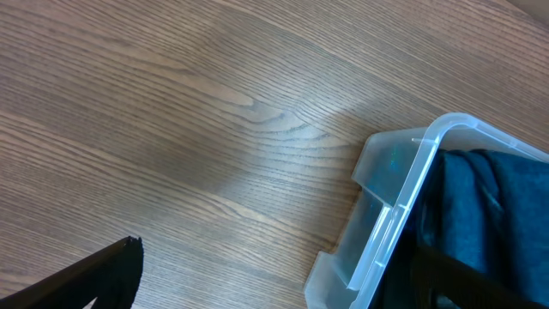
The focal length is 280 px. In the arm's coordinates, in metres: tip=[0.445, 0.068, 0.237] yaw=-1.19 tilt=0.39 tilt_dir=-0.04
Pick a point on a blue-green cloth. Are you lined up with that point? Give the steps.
Blue-green cloth: at (481, 215)
Going straight down, the gripper lands at: (241, 163)
Error right in the picture ≈ 0.197 m
Error up in the picture ≈ -0.030 m
Picture right, in the arm's axes = (cos(yaw), sin(yaw)) = (cos(-1.19), sin(-1.19)) = (0.372, -0.928)
Picture up, in the arm's axes = (-sin(yaw), cos(yaw)) = (0.928, 0.372)
Move = error right * picture right + error up * picture up = 0.197 * (0.372, -0.928) + (-0.030) * (0.928, 0.372) = (0.045, -0.194) m
Goal = tip + move = (0.445, 0.068) + (0.045, -0.194) = (0.490, -0.126) m
Length of the move = sqrt(0.045^2 + (-0.194)^2) = 0.199 m
Lined up (within 0.02 m)? 0.199 >= 0.02, so no
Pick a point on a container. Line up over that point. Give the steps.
Container: at (455, 127)
Going straight down, the gripper lands at: (241, 163)
Error right in the picture ≈ 0.166 m
Error up in the picture ≈ 0.044 m
Picture right, in the arm's axes = (cos(yaw), sin(yaw)) = (cos(-1.19), sin(-1.19)) = (0.372, -0.928)
Picture up, in the arm's axes = (-sin(yaw), cos(yaw)) = (0.928, 0.372)
Move = error right * picture right + error up * picture up = 0.166 * (0.372, -0.928) + 0.044 * (0.928, 0.372) = (0.103, -0.138) m
Goal = tip + move = (0.445, 0.068) + (0.103, -0.138) = (0.548, -0.070) m
Length of the move = sqrt(0.103^2 + (-0.138)^2) = 0.172 m
Lined up before moving (within 0.02 m)? 0.172 >= 0.02, so no
